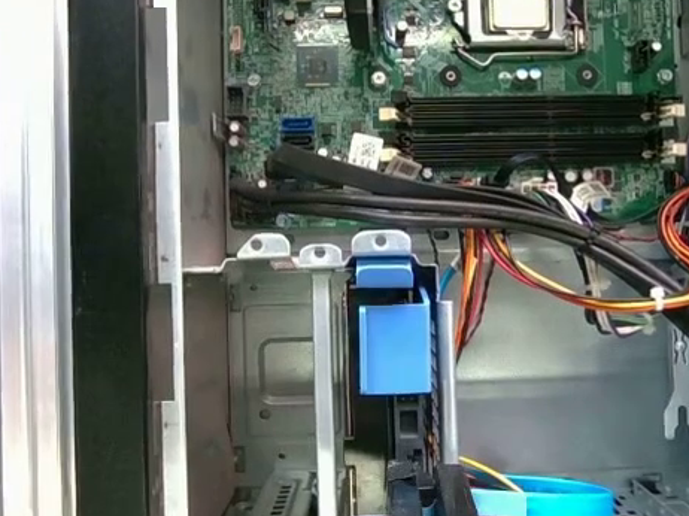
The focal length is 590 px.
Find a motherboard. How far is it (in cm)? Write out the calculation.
Location: (424, 33)
Opposite edges: (225, 52), (674, 52)
Size in pixels = 674 − 225 = 449 px
Actual size ≈ 24.4 cm
Depth = focal length × actual size / size in pixels = 590 × 24.4 / 449 = 32.1 cm
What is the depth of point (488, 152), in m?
0.308
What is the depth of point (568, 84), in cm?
31.9
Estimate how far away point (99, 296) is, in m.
0.152
